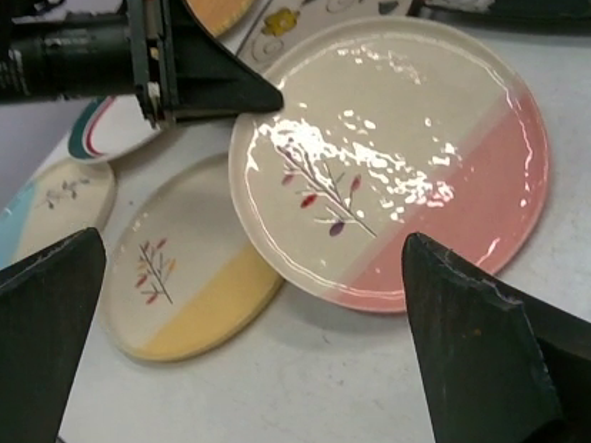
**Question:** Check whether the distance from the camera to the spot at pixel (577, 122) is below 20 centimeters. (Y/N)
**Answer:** N

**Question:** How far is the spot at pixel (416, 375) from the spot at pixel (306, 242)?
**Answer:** The distance is about 10.6 centimeters.

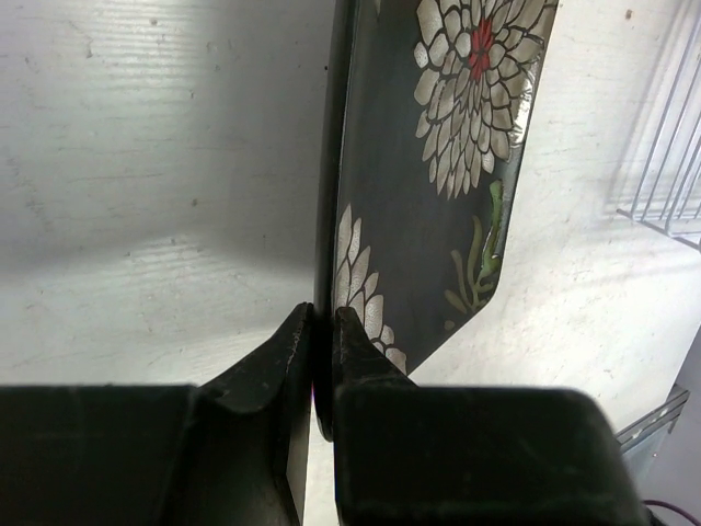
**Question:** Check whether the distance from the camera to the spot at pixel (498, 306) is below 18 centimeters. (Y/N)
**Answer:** N

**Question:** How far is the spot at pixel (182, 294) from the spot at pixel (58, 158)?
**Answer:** The distance is about 7.2 centimeters.

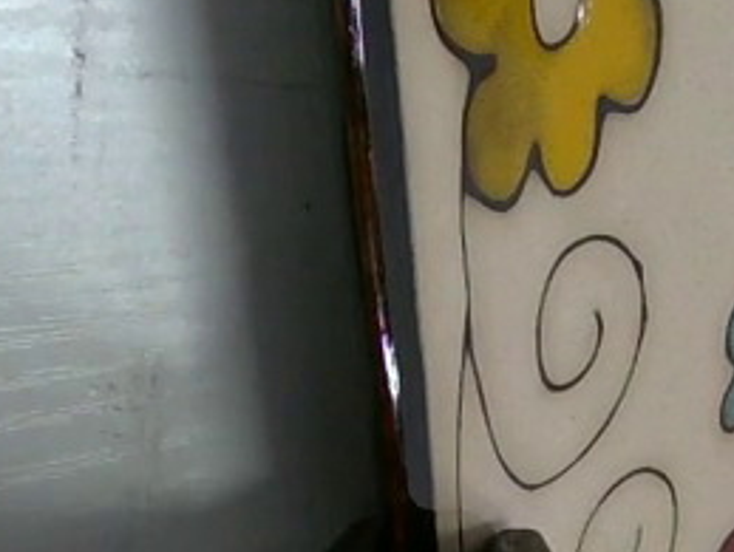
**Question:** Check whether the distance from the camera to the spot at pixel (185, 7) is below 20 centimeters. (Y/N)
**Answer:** Y

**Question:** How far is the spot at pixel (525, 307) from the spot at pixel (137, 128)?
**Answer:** The distance is about 5.2 centimeters.

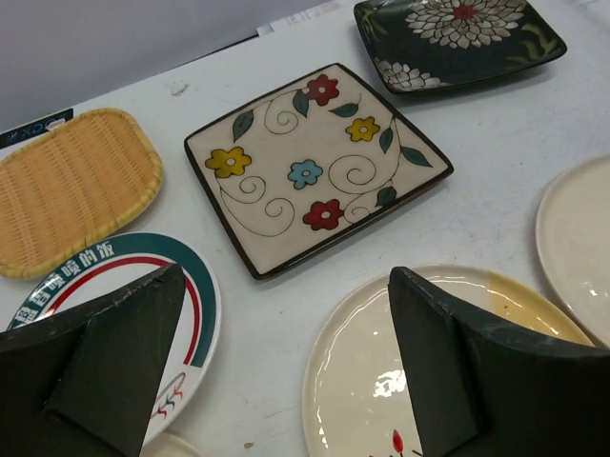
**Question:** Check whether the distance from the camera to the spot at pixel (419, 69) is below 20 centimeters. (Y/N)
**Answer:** N

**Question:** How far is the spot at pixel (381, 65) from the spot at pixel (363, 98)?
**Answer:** The distance is about 5.3 centimeters.

